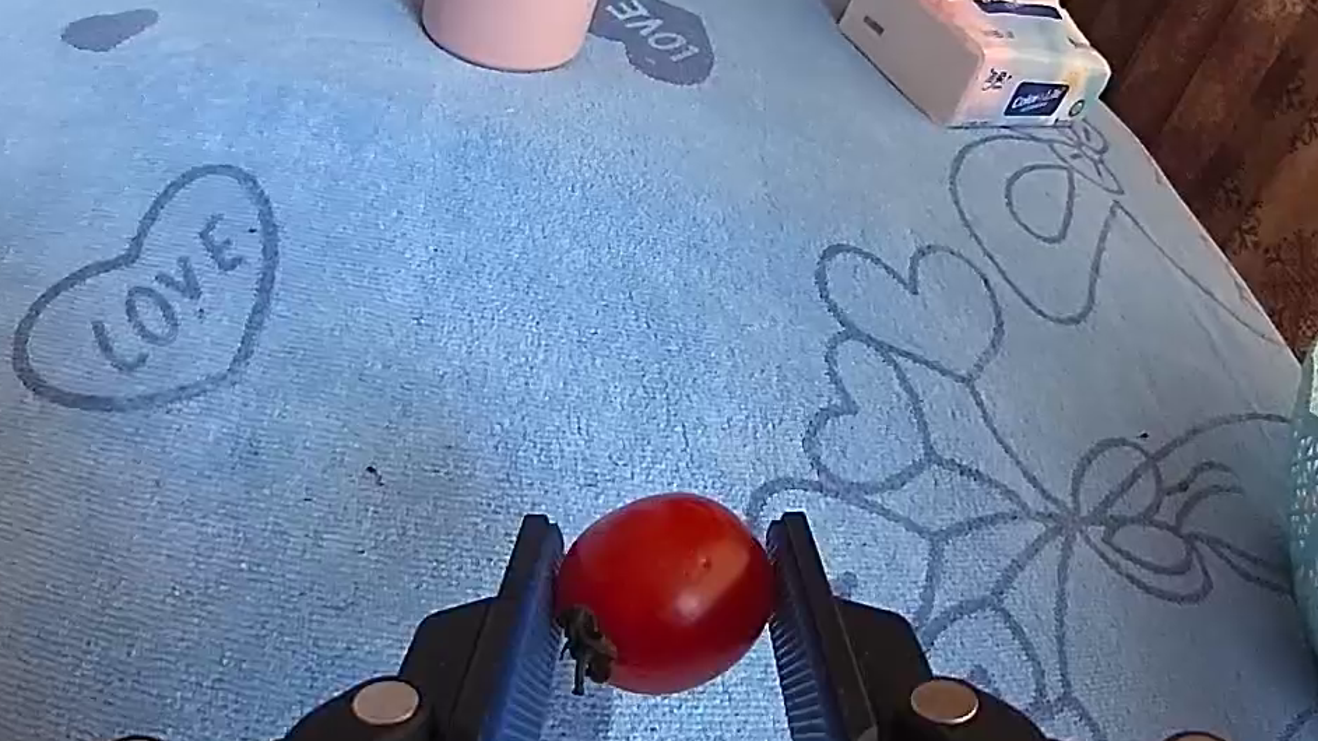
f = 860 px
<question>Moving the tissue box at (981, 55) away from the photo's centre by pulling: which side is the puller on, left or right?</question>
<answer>right</answer>
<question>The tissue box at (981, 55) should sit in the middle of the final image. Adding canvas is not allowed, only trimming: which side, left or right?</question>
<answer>left</answer>
